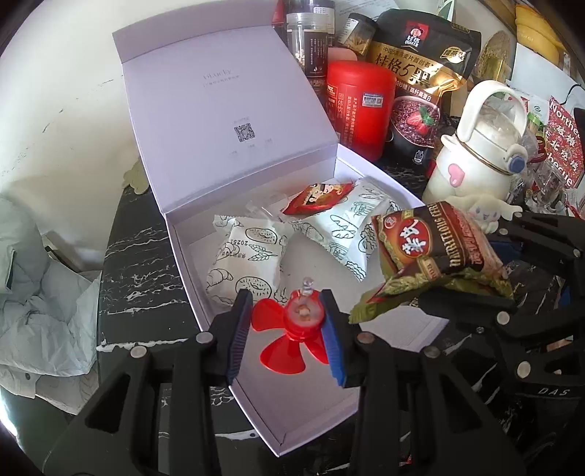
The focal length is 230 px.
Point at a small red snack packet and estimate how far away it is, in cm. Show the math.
Pixel: (317, 197)
Edge pixels: (284, 209), (353, 185)
Size in pixels = √((353 − 284)² + (209 − 185)²) = 73 px
Actual size ≈ 8.3 cm
Depth = focal length × actual size / size in pixels = 230 × 8.3 / 73 = 26.2 cm
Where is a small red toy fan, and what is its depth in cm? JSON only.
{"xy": [301, 318], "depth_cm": 9.6}
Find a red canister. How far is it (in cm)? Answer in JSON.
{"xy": [360, 90], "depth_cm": 23.3}
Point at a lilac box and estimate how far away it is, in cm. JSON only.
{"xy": [208, 70], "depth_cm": 20.6}
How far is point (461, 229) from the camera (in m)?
0.083
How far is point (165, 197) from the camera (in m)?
0.197
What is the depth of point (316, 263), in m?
0.222
